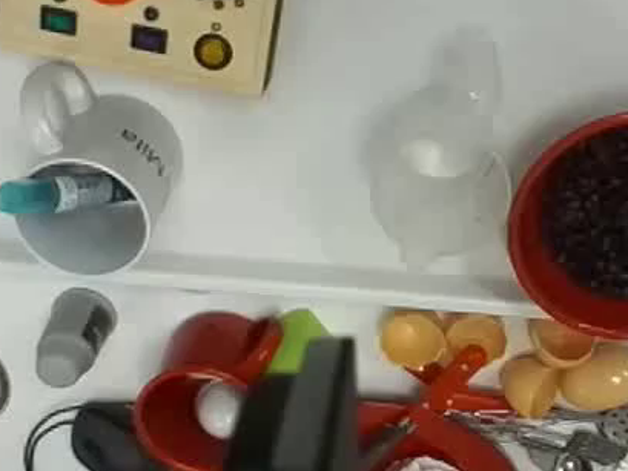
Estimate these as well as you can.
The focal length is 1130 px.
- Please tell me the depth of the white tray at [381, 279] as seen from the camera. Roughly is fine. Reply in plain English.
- Estimated at 766mm.
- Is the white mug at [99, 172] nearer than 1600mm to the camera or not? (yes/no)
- yes
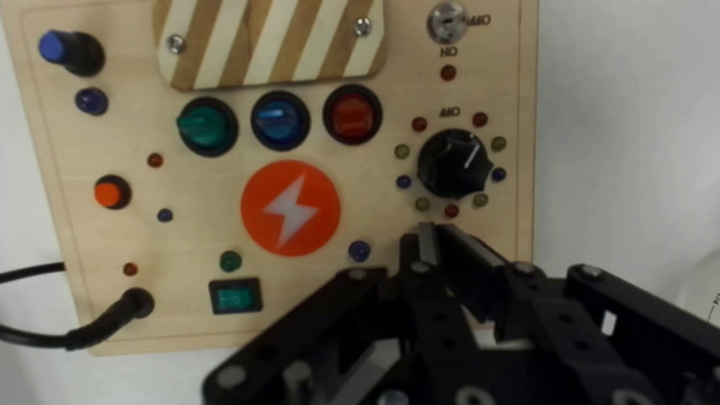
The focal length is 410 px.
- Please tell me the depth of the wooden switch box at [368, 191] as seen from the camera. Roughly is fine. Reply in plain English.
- Estimated at 163mm.
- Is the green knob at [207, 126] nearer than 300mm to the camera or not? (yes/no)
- yes
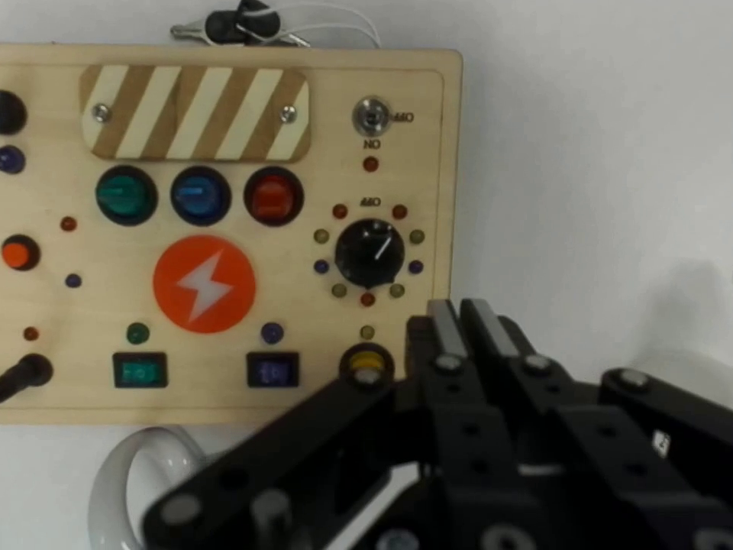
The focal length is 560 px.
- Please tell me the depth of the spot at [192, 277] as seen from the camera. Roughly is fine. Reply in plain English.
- Estimated at 219mm.
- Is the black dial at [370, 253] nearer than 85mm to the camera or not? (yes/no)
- no
